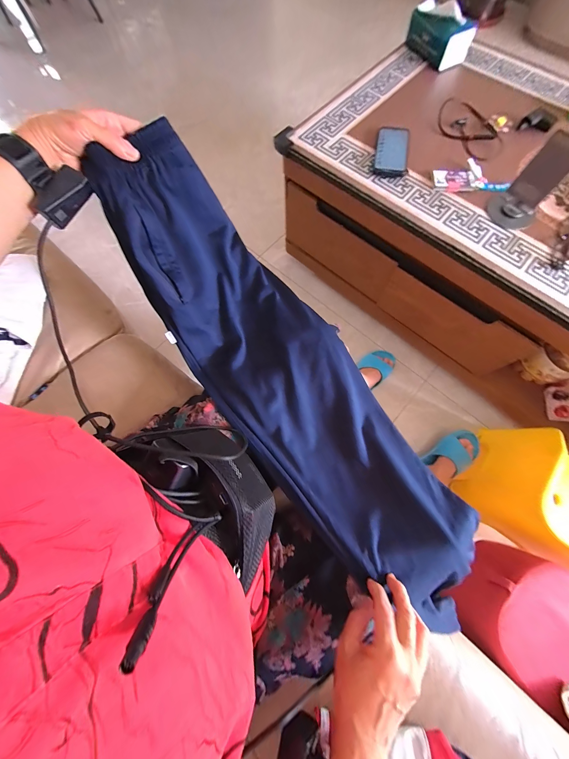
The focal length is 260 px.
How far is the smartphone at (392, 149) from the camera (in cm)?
61.8
